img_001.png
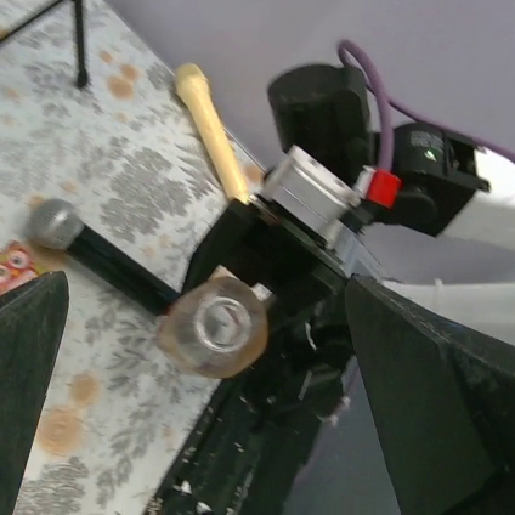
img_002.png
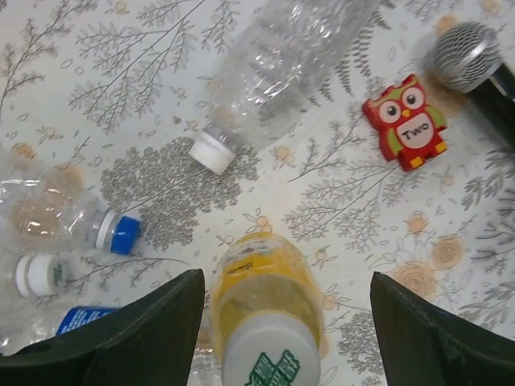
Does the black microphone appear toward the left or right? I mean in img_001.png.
left
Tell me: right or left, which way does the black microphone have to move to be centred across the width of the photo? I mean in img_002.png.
left
